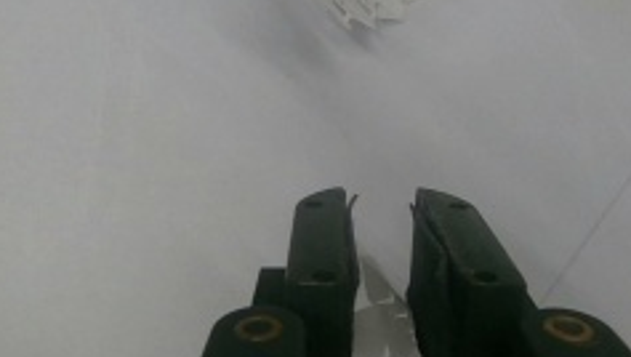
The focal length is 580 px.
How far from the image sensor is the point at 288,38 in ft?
0.563

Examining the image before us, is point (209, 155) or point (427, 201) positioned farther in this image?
point (209, 155)

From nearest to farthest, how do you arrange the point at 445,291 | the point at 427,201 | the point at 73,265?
the point at 445,291, the point at 427,201, the point at 73,265

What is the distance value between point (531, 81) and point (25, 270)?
0.148 metres

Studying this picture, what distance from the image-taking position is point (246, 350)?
0.068 metres

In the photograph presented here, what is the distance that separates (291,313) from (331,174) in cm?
8.6

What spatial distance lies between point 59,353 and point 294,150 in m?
0.080

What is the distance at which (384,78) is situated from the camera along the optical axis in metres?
0.167

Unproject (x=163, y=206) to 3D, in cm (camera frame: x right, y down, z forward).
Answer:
(-4.1, 0.8, 15.7)

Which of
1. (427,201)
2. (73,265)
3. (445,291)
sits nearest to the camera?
(445,291)

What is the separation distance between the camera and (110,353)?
0.146m

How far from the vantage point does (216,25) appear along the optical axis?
173 millimetres

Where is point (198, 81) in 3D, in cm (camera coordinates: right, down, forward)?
(-3.3, -2.7, 16.8)

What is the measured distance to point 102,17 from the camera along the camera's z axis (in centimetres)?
17.5

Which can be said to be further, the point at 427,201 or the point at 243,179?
the point at 243,179

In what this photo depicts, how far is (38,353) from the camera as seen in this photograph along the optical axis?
0.147 meters

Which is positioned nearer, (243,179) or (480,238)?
(480,238)

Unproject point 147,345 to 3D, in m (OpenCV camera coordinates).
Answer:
(-0.043, 0.043, 0.146)

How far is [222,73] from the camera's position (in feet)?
0.554

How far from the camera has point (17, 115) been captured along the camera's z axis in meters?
0.166

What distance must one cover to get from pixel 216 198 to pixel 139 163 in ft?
0.078

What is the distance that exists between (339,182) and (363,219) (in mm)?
12

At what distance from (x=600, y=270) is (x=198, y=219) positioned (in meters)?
0.108
